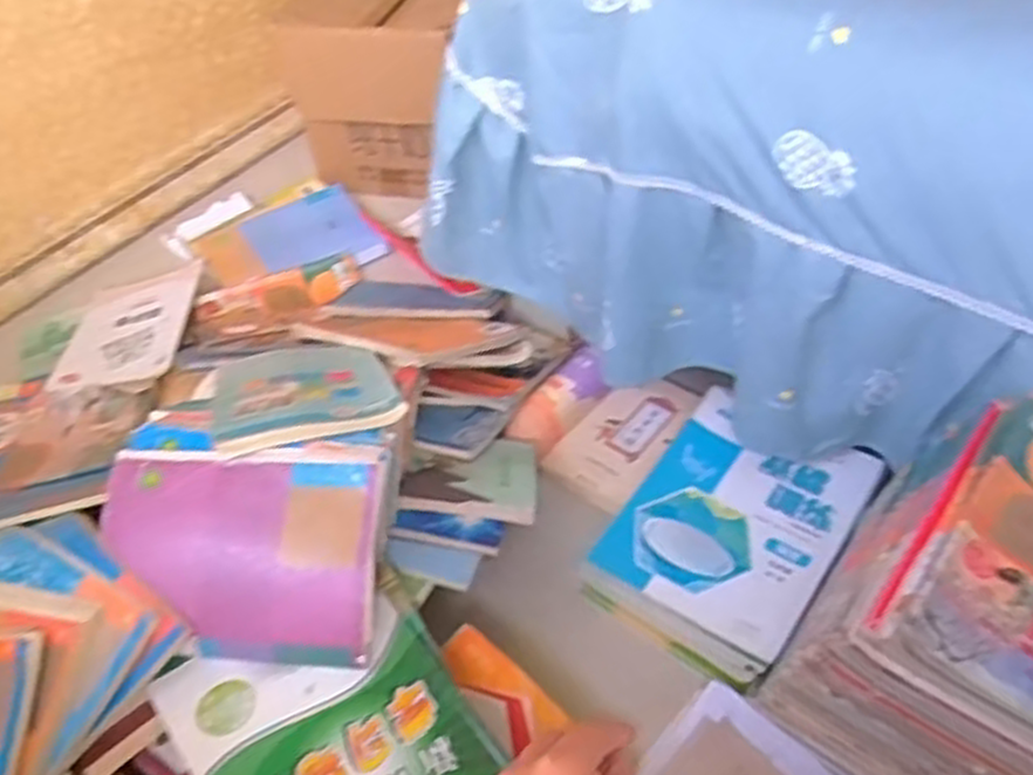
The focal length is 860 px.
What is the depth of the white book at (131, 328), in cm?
127.4
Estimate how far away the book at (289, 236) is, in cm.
138.9
